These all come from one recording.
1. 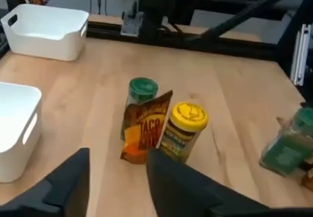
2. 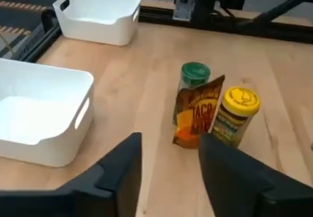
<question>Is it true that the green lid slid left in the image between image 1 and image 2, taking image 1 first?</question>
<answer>no</answer>
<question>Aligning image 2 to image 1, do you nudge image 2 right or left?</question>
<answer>left</answer>
